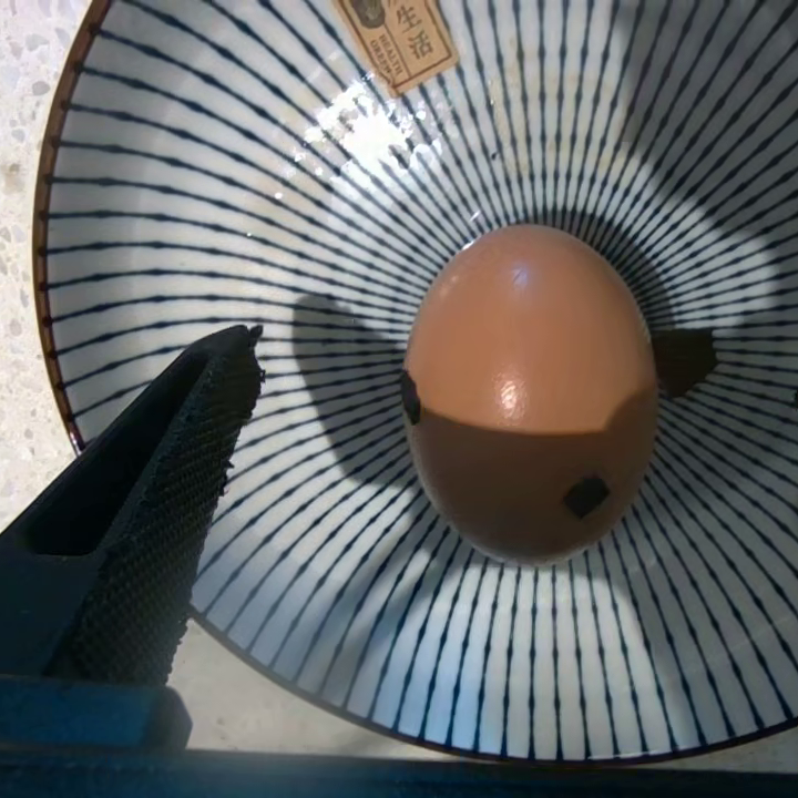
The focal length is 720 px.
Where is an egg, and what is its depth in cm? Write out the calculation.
Location: (528, 389)
Edges: (453, 528), (608, 262)
Apparent span = √((608 - 453)² + (528 - 262)²) = 308 px
Physical span ≈ 5.1 cm
Depth = focal length × physical span / apparent span = 720 × 5.1 / 308 = 11.9 cm
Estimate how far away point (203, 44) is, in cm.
11.8
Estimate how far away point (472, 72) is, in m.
0.127
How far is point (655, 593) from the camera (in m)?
0.165
